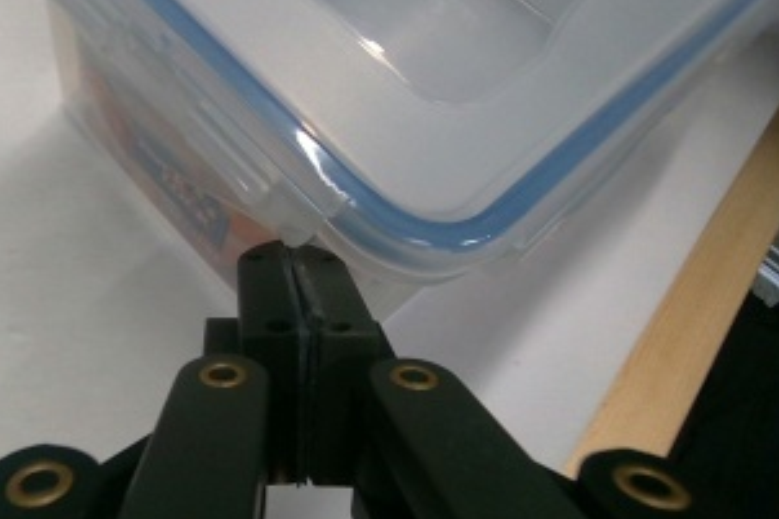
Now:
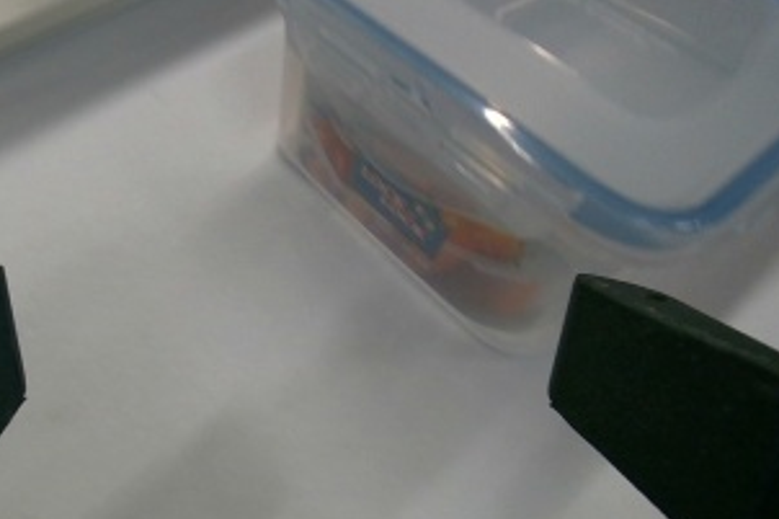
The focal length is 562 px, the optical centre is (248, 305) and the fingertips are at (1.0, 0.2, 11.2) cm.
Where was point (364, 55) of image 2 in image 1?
[110, 1]
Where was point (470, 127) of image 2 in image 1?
[224, 101]
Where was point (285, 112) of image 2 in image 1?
[61, 63]
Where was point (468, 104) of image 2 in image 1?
[222, 73]
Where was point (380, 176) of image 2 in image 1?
[156, 151]
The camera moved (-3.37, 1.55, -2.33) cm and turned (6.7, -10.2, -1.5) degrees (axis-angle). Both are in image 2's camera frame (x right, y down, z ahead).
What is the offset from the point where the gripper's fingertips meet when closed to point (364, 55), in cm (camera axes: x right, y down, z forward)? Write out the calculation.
Match in image 1: (110, 1)
Lens distortion: small
Without the rotation = (110, 1) rotated by (-6.7, 10.2, 1.5) degrees = (224, 86)
Shift in x = 224 - 364 = -140 px
Pixels from centre = 224 - 248 = -24 px
Depth = (focal length × move right - pixels from centre × move ahead) / shift = (562 × (-3.37) - (-24) × (-2.33)) / (-140) = (-1893.94 - 55.92) / (-140) = -1949.86 / (-140) = 13.9 cm
Right of the camera = (x - centre x) × depth / focal length = (364 - 248) × 13.9 / 562 = 2.9 cm
Down from the camera = (y - centre y) × depth / focal length = (55 - 305) × 13.9 / 562 = -6.2 cm
Offset = (right, down, depth) - fingertips = (2.9, -6.2, 13.9) - (1.0, 0.2, 11.2) = (1.9, -6.4, 2.7) cm
Would the fingertips close on that exact spot? no
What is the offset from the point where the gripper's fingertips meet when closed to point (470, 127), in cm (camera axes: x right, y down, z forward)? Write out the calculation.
Match in image 1: (224, 101)
Lens distortion: small
Without the rotation = (224, 101) rotated by (-6.7, 10.2, 1.5) degrees = (328, 172)
Shift in x = 328 - 470 = -142 px
Pixels from centre = 328 - 248 = 80 px
Depth = (focal length × move right - pixels from centre × move ahead) / shift = (562 × (-3.37) - 80 × (-2.33)) / (-142) = (-1893.94 - (-186.4)) / (-142) = -1707.54 / (-142) = 12.0 cm
Right of the camera = (x - centre x) × depth / focal length = (470 - 248) × 12.0 / 562 = 4.7 cm
Down from the camera = (y - centre y) × depth / focal length = (127 - 305) × 12.0 / 562 = -3.8 cm
Offset = (right, down, depth) - fingertips = (4.7, -3.8, 12.0) - (1.0, 0.2, 11.2) = (3.7, -4.0, 0.8) cm
Would the fingertips close on that exact spot? no
